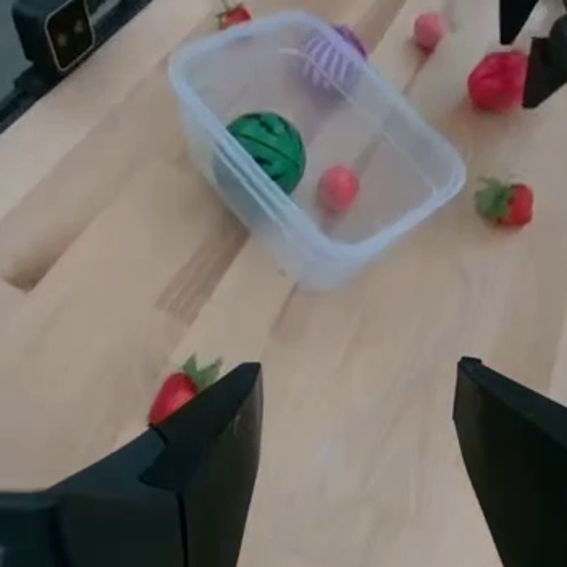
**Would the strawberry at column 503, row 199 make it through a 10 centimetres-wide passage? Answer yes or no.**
yes

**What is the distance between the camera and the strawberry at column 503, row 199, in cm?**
40.1 centimetres

